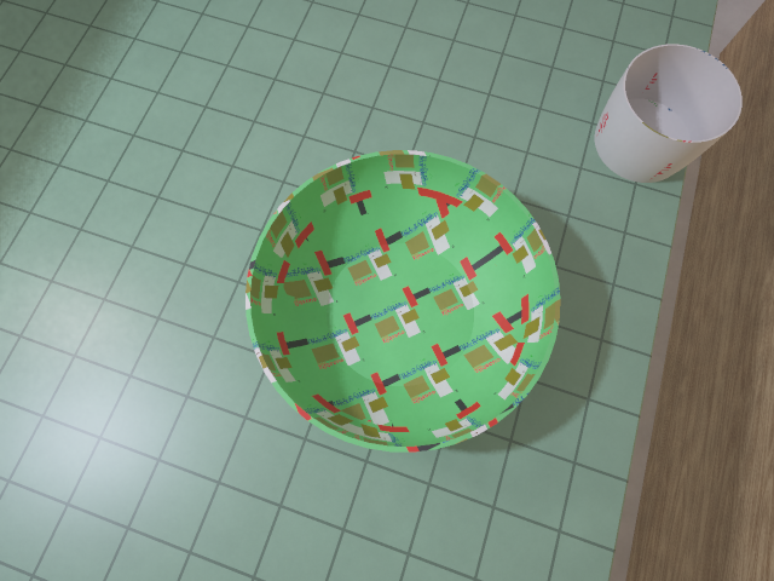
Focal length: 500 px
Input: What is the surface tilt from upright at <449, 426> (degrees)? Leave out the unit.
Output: 28
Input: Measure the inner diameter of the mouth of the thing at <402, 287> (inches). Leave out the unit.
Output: 8
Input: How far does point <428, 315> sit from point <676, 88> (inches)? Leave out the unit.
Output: 12
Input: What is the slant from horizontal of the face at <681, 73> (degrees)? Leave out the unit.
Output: 88
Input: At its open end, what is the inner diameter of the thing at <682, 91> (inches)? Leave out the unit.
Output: 3
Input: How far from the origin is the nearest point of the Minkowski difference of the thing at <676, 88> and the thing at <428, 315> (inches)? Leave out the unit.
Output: 5
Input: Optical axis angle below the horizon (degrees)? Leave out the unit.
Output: 73
